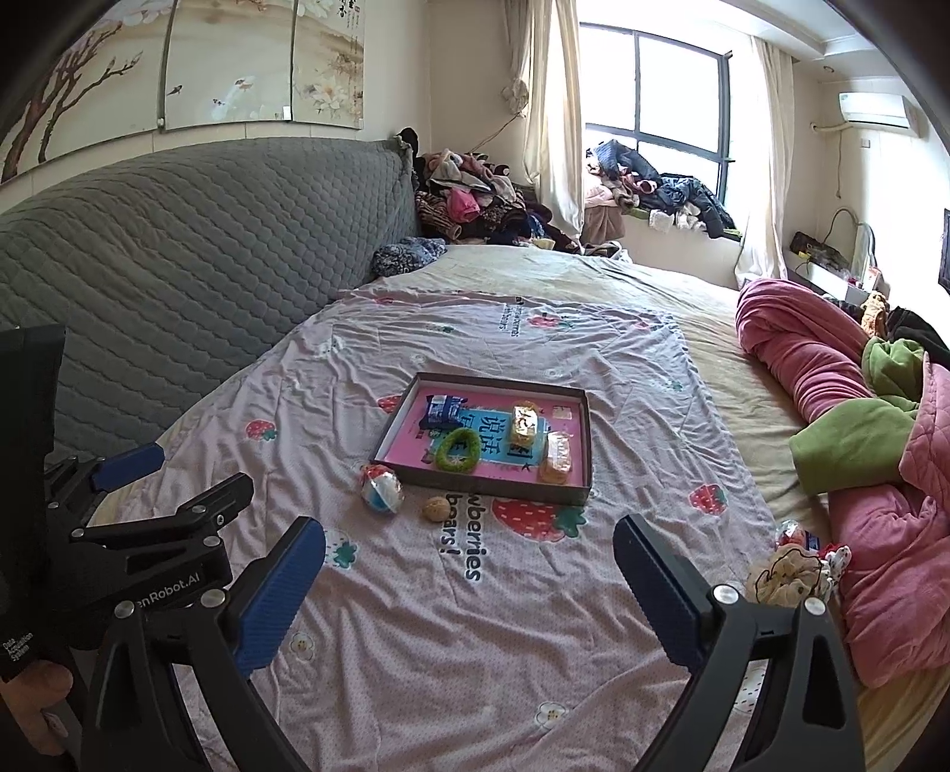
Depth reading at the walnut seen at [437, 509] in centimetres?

44.4 cm.

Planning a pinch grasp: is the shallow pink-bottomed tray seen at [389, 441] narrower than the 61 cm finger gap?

Yes.

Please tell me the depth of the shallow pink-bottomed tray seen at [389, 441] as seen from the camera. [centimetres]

54.8 cm.

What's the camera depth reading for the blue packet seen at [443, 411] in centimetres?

58.1 cm.

